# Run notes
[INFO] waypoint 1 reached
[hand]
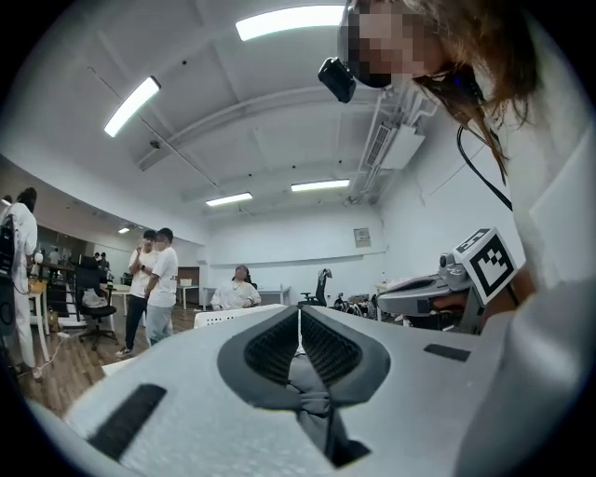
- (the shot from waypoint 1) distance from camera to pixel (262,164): 2.96 meters
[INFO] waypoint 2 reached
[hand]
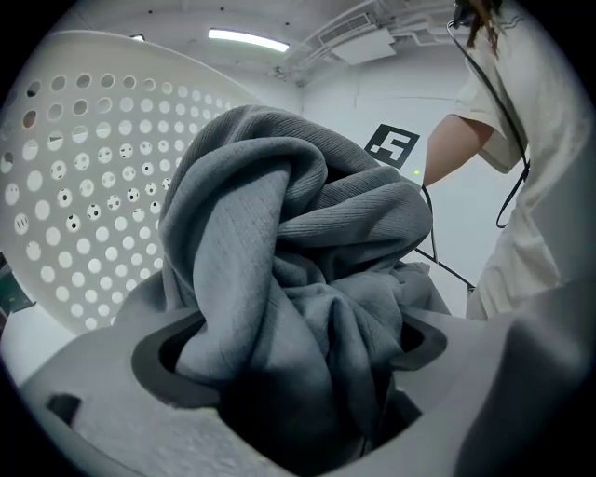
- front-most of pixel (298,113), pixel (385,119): pixel (385,119)
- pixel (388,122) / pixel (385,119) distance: 0.08 meters
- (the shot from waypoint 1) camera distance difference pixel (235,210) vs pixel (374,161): 1.97 meters
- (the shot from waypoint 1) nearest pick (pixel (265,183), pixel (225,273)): pixel (265,183)
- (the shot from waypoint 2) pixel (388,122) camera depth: 1.60 meters
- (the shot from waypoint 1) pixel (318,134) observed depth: 2.27 meters
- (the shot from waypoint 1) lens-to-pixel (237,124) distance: 1.89 meters
